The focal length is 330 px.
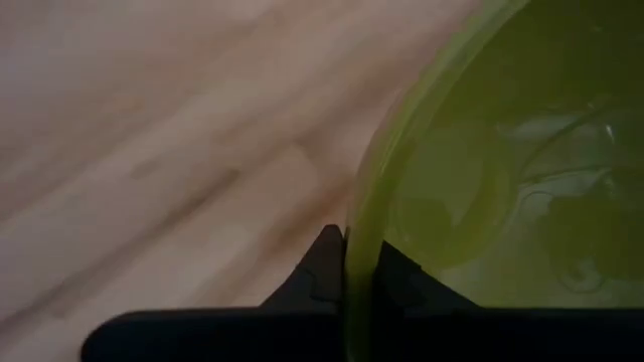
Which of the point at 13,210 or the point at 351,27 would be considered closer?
the point at 13,210

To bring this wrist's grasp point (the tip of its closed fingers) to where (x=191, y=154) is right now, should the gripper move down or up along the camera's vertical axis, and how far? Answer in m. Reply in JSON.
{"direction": "up", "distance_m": 0.041}

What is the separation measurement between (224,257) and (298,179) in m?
0.083

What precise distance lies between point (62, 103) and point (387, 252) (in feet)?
0.792

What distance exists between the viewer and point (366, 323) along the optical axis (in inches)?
3.26

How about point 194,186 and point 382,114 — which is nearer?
point 194,186

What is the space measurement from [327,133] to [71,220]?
19.4cm

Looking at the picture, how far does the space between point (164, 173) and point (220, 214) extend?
5.0cm

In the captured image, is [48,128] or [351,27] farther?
[351,27]

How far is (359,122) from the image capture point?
28.2cm

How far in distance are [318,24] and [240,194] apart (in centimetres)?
15.3

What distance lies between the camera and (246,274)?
0.836 ft

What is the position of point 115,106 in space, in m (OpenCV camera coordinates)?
(-0.145, -0.054, 0.223)

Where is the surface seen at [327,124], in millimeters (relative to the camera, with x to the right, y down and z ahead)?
(2, -50, 273)

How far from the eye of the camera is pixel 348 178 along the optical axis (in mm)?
280

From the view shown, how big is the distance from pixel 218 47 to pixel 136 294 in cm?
19.0

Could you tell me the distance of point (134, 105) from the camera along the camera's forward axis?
227 mm

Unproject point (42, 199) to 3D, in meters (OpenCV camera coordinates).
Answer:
(-0.185, 0.010, 0.212)

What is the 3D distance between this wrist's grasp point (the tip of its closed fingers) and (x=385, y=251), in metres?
0.027

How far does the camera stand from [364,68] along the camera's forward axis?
282 millimetres

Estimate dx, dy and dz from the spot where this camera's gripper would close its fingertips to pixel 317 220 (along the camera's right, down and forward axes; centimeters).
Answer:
(-1.6, 1.1, 16.3)

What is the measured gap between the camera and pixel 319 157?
271 millimetres

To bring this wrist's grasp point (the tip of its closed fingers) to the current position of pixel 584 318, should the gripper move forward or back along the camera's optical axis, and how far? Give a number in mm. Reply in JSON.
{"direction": "back", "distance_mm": 74}

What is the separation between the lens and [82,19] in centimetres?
21.6

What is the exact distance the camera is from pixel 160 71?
9.12 inches
